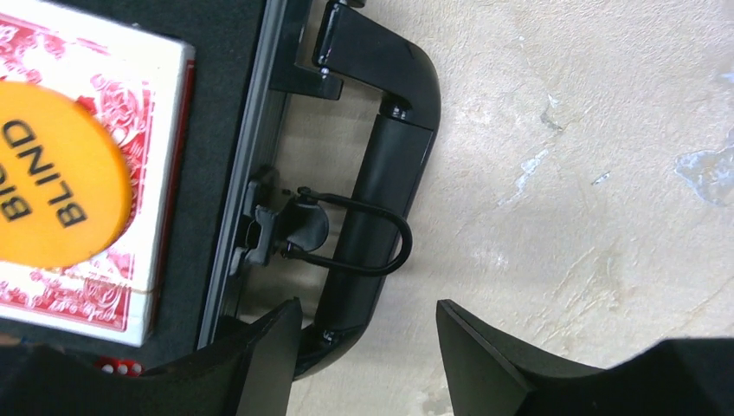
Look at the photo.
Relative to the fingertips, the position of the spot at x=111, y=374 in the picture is lower.
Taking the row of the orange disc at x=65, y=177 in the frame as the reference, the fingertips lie below it.
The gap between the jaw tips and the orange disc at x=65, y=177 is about 4.1 inches.
